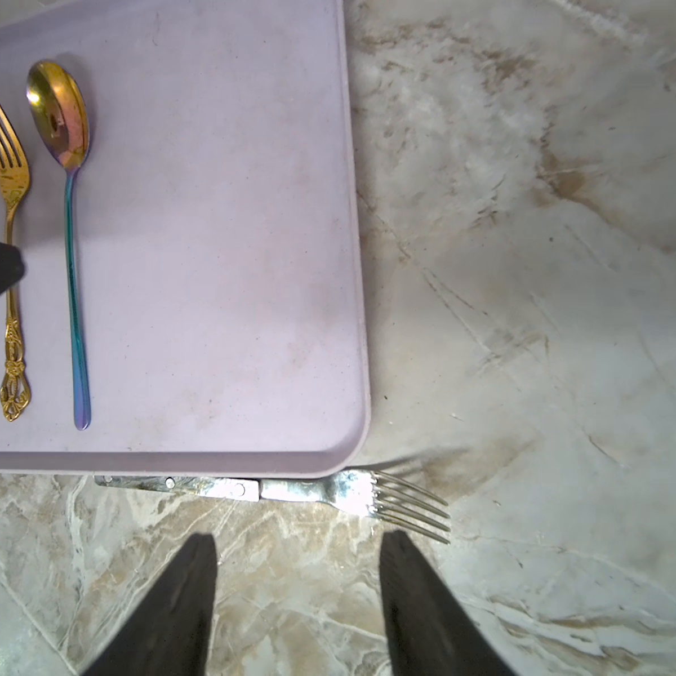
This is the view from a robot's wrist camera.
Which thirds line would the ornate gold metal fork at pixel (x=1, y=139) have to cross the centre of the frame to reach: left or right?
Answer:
right
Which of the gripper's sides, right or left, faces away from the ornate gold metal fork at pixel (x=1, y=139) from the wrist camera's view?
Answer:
right
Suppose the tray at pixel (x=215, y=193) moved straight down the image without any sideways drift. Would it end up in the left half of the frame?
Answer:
yes
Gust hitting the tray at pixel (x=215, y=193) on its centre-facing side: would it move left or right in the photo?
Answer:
left
